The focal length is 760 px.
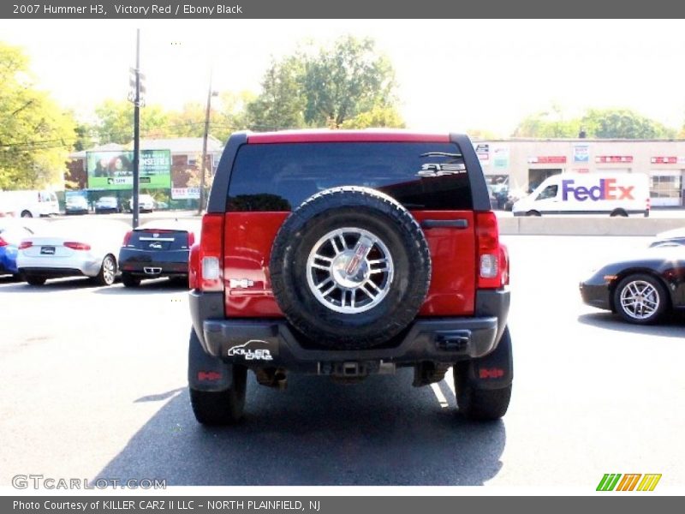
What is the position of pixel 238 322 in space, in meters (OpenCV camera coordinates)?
(-0.64, 0.41, 4.68)

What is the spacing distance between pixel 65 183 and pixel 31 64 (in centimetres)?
2374

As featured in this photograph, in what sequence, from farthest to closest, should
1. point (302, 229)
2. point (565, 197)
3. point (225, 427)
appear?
point (565, 197), point (225, 427), point (302, 229)

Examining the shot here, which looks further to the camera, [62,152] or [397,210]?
[62,152]

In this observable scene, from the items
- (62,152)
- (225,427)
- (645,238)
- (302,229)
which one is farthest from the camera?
(62,152)

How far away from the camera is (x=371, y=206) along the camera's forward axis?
437cm

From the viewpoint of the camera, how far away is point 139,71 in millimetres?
23625

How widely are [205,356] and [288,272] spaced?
117 cm

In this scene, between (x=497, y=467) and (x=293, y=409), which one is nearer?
(x=497, y=467)

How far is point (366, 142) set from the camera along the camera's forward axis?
4.93 m

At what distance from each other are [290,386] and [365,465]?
222 cm

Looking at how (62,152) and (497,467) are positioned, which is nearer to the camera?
(497,467)

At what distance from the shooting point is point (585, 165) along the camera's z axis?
5812 centimetres

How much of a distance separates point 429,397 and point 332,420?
107 centimetres

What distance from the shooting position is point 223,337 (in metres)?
4.65

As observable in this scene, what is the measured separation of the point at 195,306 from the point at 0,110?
53036 millimetres

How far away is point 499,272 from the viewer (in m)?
4.78

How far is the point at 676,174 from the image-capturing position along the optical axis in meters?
59.0

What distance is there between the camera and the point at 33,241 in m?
15.2

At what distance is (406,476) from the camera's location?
449 centimetres

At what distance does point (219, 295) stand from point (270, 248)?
1.45 ft

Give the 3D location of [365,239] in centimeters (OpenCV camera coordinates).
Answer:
(13, -10, 442)

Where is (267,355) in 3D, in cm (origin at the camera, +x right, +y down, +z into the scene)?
(-46, 60, 463)
